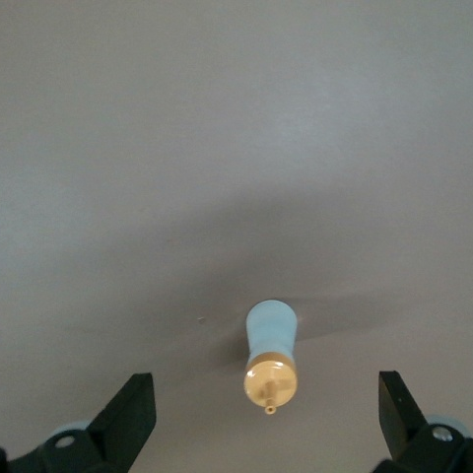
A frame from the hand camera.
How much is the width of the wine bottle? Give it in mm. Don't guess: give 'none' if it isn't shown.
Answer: none
Is the bottle more than 100 millimeters wide, edge to edge? Don't guess: give 'none' if it isn't shown.
Answer: no
